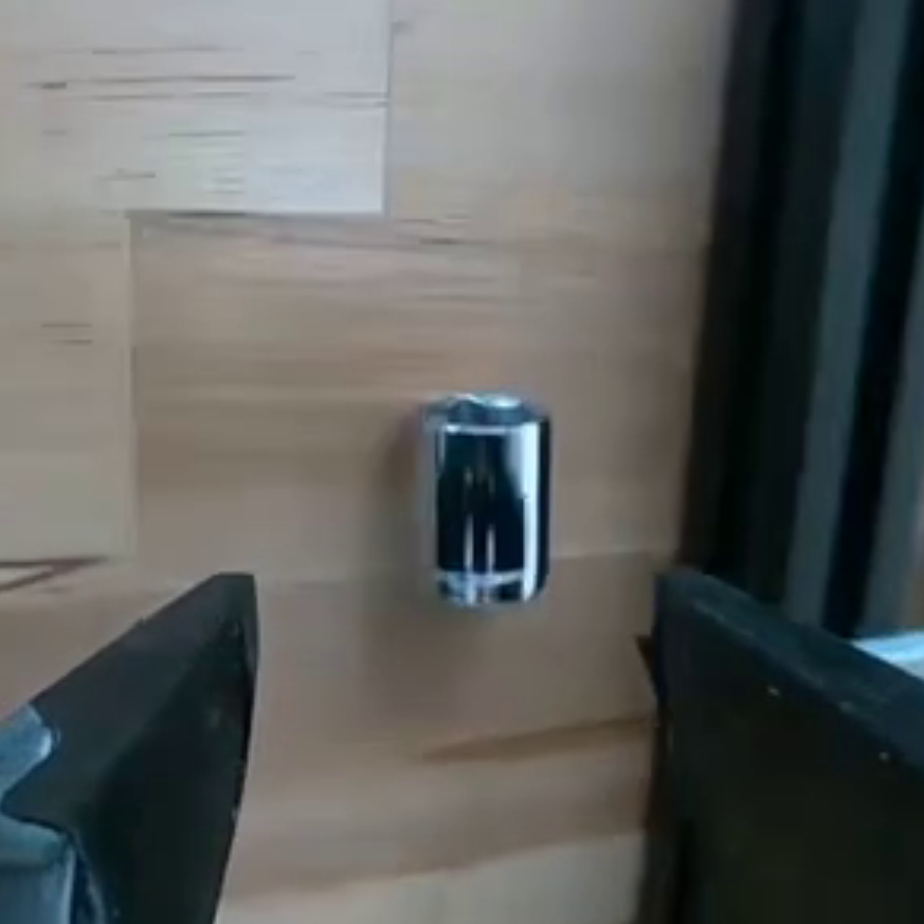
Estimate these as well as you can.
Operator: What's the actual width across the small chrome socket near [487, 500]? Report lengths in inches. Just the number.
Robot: 0.6
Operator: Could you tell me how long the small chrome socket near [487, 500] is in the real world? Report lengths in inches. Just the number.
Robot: 1.0
